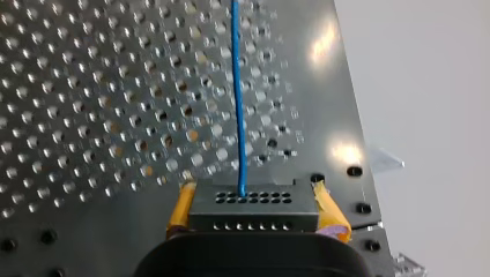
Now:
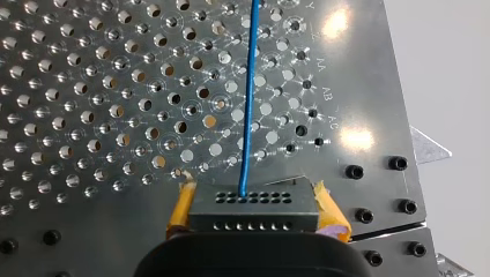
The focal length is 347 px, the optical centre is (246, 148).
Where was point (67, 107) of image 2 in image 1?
[67, 124]
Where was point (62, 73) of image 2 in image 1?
[64, 94]
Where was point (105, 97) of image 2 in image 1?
[101, 115]
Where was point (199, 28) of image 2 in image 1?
[184, 56]
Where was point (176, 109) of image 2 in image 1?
[163, 125]
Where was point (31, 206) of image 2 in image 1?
[31, 208]
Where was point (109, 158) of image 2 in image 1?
[102, 167]
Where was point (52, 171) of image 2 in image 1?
[51, 177]
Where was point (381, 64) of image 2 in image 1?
[339, 87]
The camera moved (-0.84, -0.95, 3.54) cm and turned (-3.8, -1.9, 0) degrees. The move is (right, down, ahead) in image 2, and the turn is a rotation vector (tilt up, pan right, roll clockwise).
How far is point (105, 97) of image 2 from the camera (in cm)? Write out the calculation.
In image 1: (101, 115)
Lens distortion: small
With the camera's turn undone = (101, 115) rotated by (3.8, 1.9, 0) degrees = (113, 92)
Shift in x = 113 - 105 = 8 px, too small to triangulate
Depth by eye ≈ 23.7 cm
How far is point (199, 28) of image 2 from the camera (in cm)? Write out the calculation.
In image 1: (184, 56)
Lens distortion: small
With the camera's turn undone = (184, 56) rotated by (3.8, 1.9, 0) degrees = (195, 31)
Shift in x = 195 - 199 = -4 px, too small to triangulate
Depth by eye ≈ 23.5 cm
